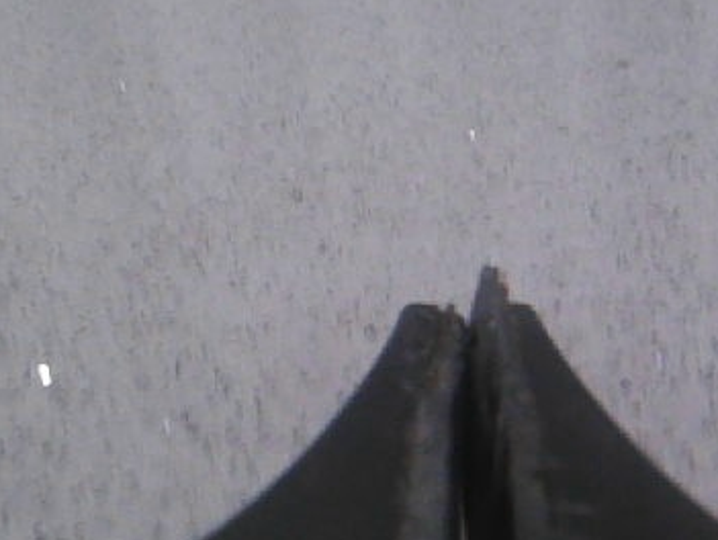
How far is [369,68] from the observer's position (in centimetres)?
42.7

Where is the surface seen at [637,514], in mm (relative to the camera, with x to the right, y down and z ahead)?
(21, 18, 76)

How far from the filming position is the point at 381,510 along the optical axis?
3.01 inches

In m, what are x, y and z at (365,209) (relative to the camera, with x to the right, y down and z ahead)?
(0.002, -0.019, 0.320)

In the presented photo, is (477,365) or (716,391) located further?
(716,391)

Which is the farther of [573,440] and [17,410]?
[17,410]

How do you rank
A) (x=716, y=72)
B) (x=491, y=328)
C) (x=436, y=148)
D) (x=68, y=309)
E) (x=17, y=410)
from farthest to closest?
(x=716, y=72), (x=436, y=148), (x=68, y=309), (x=17, y=410), (x=491, y=328)

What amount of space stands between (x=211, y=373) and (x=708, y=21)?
29.6 cm

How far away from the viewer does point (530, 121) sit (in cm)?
36.3

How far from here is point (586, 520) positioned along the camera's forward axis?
0.074 m

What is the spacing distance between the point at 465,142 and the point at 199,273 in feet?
0.363

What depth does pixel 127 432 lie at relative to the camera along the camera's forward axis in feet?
0.798

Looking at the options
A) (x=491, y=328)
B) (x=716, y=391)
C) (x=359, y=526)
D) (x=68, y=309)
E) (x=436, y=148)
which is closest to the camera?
(x=359, y=526)

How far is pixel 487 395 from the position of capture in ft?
0.340

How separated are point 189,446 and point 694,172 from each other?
0.180 m

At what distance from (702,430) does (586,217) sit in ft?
0.314

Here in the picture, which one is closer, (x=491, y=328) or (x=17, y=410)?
(x=491, y=328)

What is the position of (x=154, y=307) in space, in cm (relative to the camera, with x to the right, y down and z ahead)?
(-5.5, 1.0, 28.6)

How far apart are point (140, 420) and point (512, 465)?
0.174 meters

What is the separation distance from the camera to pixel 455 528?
0.257 ft

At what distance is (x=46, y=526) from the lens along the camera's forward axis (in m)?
0.222

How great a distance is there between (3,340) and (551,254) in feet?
0.489

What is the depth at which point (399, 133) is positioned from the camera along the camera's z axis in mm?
366
